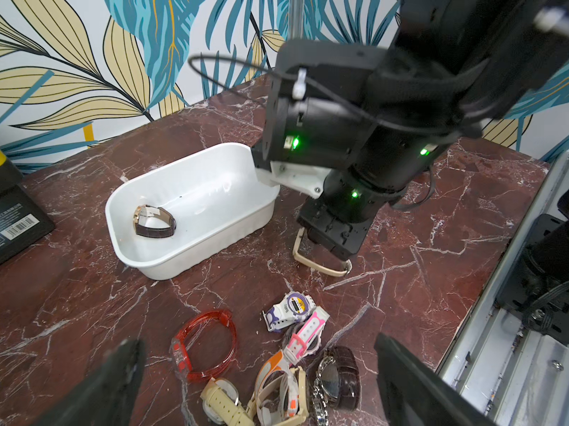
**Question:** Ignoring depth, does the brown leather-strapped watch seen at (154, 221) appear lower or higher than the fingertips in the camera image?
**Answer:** Higher.

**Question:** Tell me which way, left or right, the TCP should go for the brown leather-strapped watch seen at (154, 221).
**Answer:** left

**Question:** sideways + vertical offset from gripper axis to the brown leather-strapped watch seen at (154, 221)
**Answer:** Left by 165mm, then down by 94mm.

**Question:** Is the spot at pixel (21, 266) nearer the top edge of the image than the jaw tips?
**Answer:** Yep.

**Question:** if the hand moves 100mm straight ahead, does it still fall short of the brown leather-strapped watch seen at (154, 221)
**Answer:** Yep.

